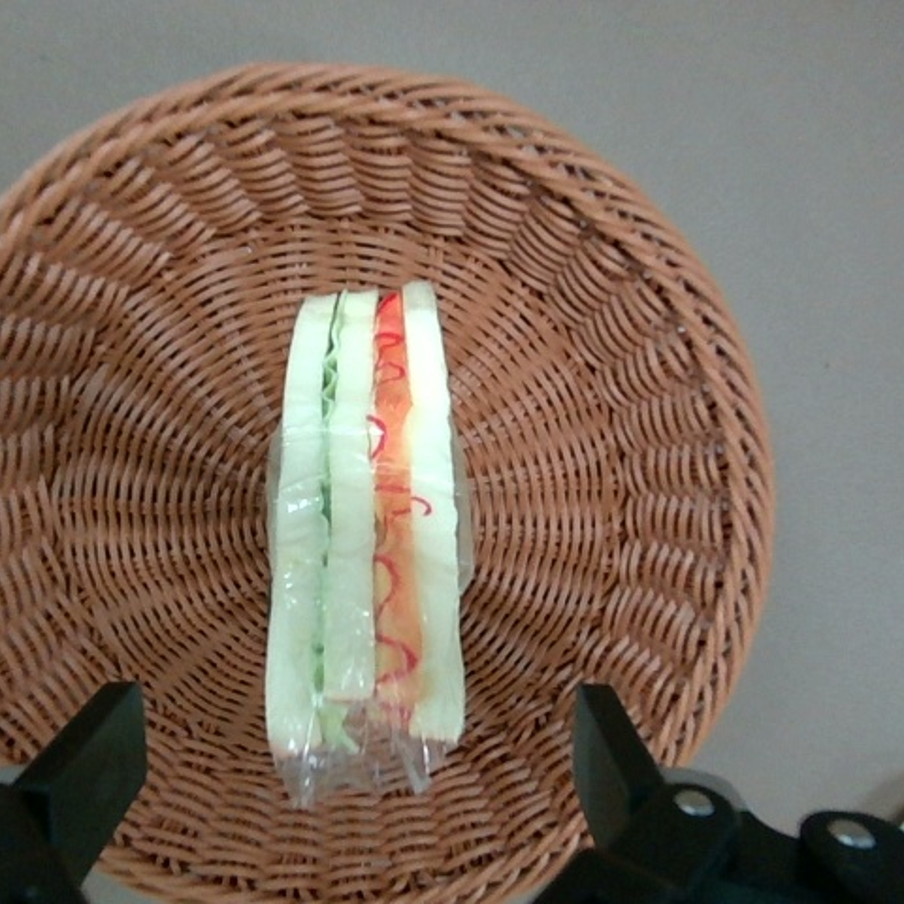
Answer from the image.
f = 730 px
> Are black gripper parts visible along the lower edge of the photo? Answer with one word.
Yes
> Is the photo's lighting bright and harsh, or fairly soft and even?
The lighting is fairly soft and even.
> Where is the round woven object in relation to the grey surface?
The round woven object is resting on the grey surface.
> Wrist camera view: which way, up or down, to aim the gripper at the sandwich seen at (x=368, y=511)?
up
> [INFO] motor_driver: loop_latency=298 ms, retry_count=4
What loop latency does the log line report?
298 ms
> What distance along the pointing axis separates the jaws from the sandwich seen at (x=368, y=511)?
approx. 3.1 cm
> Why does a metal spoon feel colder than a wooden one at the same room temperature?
Metal conducts heat away from your hand faster than wood does.
